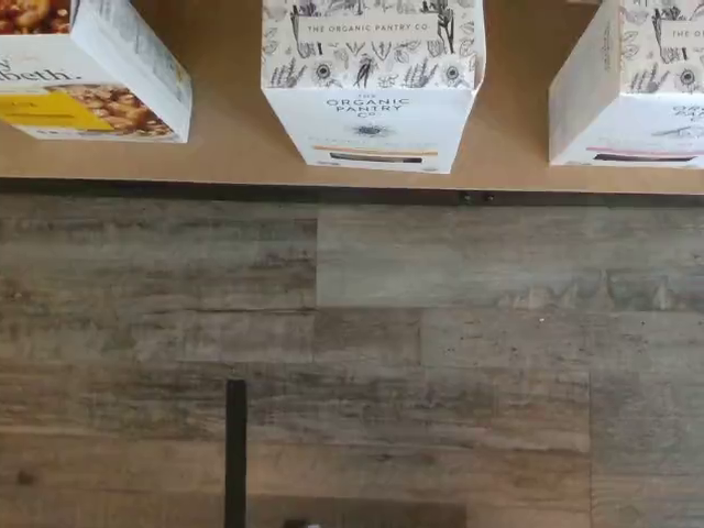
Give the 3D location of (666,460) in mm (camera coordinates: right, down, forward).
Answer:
(266, 160, 582)

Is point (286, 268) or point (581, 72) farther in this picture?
point (286, 268)

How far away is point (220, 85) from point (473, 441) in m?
0.38

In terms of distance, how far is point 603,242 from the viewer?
60.3 centimetres

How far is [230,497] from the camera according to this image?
23.82 inches

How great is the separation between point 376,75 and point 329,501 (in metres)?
0.39

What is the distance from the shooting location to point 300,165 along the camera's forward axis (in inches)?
21.77

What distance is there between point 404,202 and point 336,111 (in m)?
0.22

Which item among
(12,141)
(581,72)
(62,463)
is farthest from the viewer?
(62,463)

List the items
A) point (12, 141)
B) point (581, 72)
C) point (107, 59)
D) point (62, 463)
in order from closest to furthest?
point (107, 59)
point (581, 72)
point (12, 141)
point (62, 463)

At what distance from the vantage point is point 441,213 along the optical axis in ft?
2.02

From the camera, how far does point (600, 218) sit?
605 mm

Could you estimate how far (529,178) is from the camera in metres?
0.54

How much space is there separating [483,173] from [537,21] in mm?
134

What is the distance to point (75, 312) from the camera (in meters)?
0.63

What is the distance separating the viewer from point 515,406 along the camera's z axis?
0.59 m

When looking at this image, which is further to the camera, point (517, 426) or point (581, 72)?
point (517, 426)

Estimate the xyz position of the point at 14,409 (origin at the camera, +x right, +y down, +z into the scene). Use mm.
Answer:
(-324, 125, 625)

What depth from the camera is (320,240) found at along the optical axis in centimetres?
62.1

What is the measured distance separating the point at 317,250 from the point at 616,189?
0.868 ft

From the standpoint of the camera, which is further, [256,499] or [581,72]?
[256,499]

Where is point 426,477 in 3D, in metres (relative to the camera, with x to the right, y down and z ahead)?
(0.058, 0.180, 0.595)

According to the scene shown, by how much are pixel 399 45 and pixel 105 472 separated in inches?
18.60
